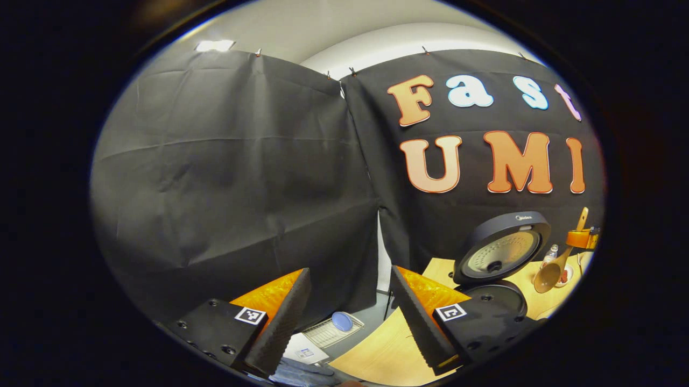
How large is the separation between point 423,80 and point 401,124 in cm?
34.1

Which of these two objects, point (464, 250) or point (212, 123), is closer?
point (464, 250)

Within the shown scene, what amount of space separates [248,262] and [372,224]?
30.67 inches

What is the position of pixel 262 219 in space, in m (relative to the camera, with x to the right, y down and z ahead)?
(-0.266, 0.094, 0.506)

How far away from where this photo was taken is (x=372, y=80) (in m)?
0.879

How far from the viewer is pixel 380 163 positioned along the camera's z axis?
1009 mm

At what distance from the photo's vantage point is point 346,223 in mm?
846

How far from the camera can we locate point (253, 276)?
44.5cm

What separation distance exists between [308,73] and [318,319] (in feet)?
5.501

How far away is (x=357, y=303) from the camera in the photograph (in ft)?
3.696

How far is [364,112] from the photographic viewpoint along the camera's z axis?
989 millimetres

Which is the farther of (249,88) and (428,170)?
(428,170)

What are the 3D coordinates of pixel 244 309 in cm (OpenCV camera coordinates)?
(-5.8, 7.6, 6.5)

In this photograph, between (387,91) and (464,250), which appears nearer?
(464,250)

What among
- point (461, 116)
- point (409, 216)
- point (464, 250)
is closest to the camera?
point (464, 250)

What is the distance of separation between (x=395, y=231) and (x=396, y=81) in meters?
1.073

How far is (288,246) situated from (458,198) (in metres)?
0.804

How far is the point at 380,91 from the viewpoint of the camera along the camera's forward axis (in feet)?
2.855

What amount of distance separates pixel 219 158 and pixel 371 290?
1420mm

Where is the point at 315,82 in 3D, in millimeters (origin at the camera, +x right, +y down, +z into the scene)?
(-170, -729, 784)

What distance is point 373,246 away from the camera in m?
1.106

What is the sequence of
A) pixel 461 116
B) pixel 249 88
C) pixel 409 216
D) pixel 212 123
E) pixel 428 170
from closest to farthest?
1. pixel 212 123
2. pixel 249 88
3. pixel 461 116
4. pixel 428 170
5. pixel 409 216

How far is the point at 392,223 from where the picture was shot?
3.493 ft
